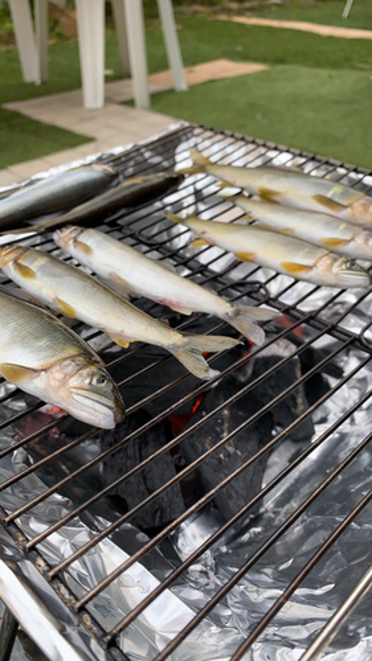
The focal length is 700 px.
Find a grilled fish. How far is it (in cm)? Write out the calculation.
Location: (156, 279)
Edges: (56, 234), (262, 332)
Apparent span = √((262 - 56)² + (332 - 234)²) = 228 px
Actual span ≈ 16.3 cm
Distance = focal length · actual span / apparent span = 700 · 16.3 / 228 = 50.0 cm
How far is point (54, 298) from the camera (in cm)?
47.1
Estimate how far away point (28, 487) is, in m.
0.432
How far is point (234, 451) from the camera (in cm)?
49.5
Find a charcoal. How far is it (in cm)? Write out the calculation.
Location: (231, 448)
Edges: (227, 380), (232, 516)
Apparent span = √((232 - 227)² + (516 - 380)²) = 136 px
Actual span ≈ 9.6 cm
Distance = focal length · actual span / apparent span = 700 · 9.6 / 136 = 49.4 cm
